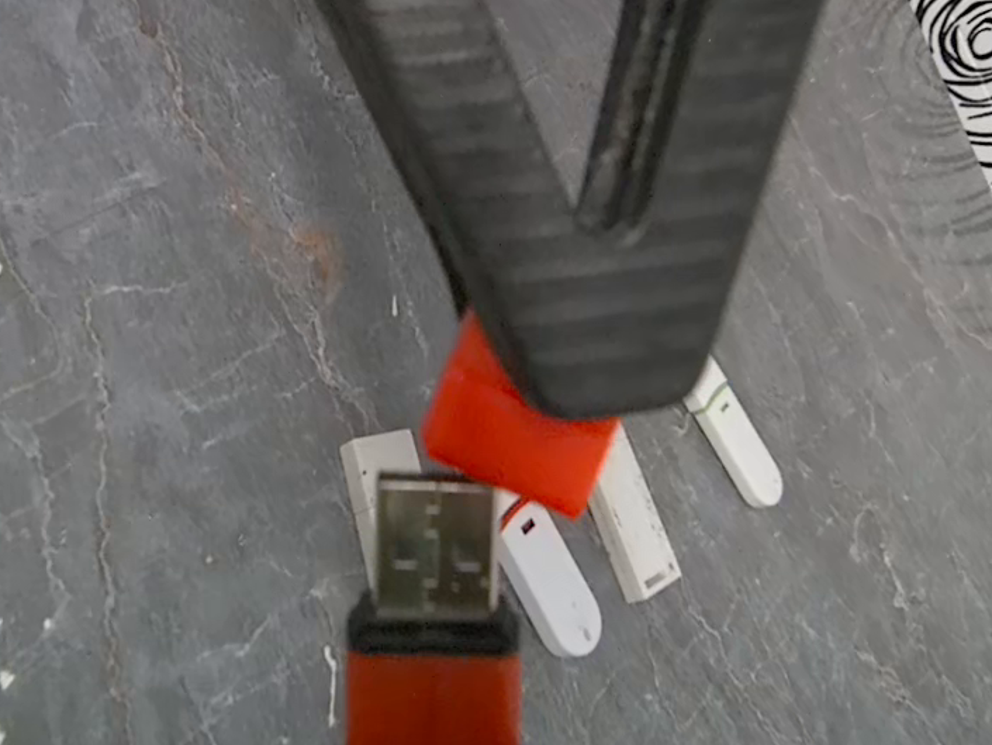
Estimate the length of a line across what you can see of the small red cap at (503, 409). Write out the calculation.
True size: about 1.7 cm
Edge pixels: (440, 382), (607, 454)
Size in the image = sqrt((607 - 440)^2 + (454 - 382)^2) = 182 px
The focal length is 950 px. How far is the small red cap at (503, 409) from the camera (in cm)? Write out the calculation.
Distance = focal length * true size / size in the image = 950 * 1.7 / 182 = 8.9 cm
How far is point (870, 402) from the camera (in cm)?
37.5
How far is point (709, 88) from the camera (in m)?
0.078
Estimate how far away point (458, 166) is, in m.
0.077
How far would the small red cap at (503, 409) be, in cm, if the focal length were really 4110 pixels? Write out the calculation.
Distance = focal length * true size / size in the image = 4110 * 1.7 / 182 = 38.4 cm
